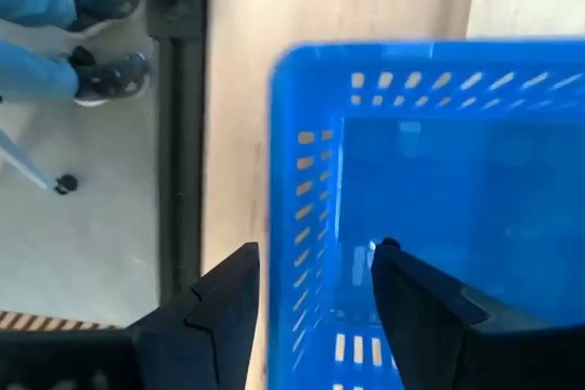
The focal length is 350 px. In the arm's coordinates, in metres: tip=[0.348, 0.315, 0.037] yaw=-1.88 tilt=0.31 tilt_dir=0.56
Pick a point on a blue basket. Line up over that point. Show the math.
Blue basket: at (447, 141)
Going straight down, the gripper lands at: (316, 257)
Offset right in the picture ≈ 0.042 m
Offset up in the picture ≈ 0.035 m
Picture right, in the arm's axes = (cos(yaw), sin(yaw)) = (cos(-1.88), sin(-1.88)) = (-0.304, -0.953)
Picture up, in the arm's axes = (-sin(yaw), cos(yaw)) = (0.953, -0.304)
Move = offset right × picture right + offset up × picture up = 0.042 × (-0.304, -0.953) + 0.035 × (0.953, -0.304) = (0.021, -0.051) m
Target = tip + move = (0.348, 0.315) + (0.021, -0.051) = (0.369, 0.264) m
Distance to move = √(0.021² + (-0.051)²) = 0.055 m
Lined up to begin with (within 0.02 m)? 0.055 ≥ 0.02, so no
